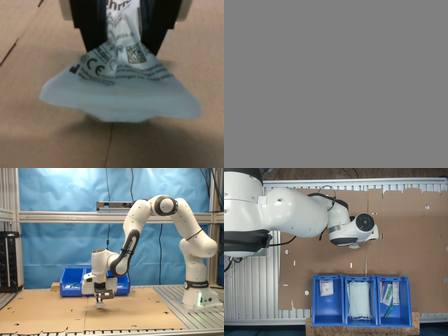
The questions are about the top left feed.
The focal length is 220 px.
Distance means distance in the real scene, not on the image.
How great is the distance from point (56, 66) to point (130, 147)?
6.7 cm

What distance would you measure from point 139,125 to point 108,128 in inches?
0.59

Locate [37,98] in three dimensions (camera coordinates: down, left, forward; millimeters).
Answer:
(8, 40, 116)

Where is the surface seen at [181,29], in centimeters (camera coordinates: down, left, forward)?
(-4.0, -5.1, 16.1)

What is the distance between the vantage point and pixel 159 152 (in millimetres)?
99

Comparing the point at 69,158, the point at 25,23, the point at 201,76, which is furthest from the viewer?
the point at 25,23

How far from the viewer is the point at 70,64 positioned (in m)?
0.134

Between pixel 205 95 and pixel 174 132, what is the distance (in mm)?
32

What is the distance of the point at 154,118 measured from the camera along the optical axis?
11.0 centimetres

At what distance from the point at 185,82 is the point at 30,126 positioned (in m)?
0.088

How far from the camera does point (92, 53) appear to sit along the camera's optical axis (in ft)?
0.314

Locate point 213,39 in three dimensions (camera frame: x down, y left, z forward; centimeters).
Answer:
(-3.1, -7.1, 15.3)

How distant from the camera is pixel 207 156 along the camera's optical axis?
9.8 centimetres

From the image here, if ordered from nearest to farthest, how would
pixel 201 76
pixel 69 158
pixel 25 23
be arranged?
pixel 69 158, pixel 201 76, pixel 25 23

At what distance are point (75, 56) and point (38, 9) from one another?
64mm

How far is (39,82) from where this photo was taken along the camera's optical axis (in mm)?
124

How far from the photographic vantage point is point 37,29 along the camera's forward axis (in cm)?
15.6

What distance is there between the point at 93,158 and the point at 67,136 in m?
0.017

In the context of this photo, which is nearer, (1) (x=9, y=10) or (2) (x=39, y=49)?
(2) (x=39, y=49)

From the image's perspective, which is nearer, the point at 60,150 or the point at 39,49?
the point at 60,150

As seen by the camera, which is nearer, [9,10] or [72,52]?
[72,52]

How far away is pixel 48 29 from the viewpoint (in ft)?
0.511

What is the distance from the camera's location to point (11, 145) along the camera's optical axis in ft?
0.324
